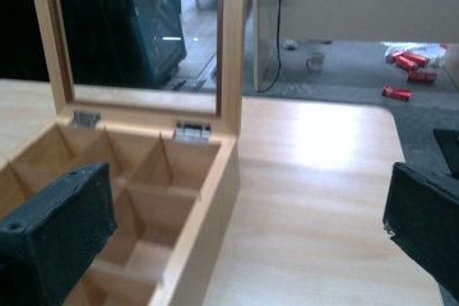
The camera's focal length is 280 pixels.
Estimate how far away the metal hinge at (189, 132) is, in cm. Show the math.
True size: about 3.8 cm
Endpoints: (175, 131), (209, 134)
Size in pixels = sqrt((209 - 175)^2 + (134 - 131)^2) = 34 px
Depth = focal length * true size / size in pixels = 280 * 3.8 / 34 = 31.3 cm
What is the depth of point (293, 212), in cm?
29.2
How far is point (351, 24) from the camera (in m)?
1.40
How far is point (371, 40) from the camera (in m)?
1.42
